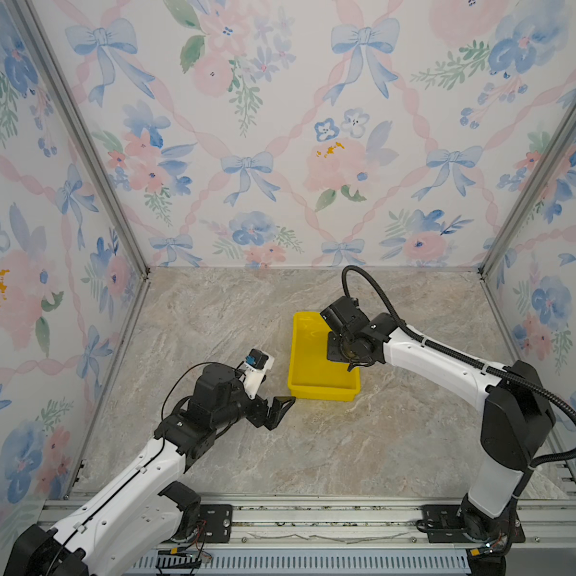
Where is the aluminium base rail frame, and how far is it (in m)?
(427, 531), 0.744 m
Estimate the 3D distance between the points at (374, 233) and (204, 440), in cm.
83.3
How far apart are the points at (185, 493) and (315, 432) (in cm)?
33.1
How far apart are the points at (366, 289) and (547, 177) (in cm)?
57.0
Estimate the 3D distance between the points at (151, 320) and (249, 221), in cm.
43.1
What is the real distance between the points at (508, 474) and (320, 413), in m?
0.452
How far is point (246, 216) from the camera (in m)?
1.100
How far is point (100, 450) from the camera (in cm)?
85.8
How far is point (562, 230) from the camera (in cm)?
92.0
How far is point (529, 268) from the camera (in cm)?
104.2
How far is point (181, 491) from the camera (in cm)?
68.1
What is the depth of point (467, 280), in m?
1.202
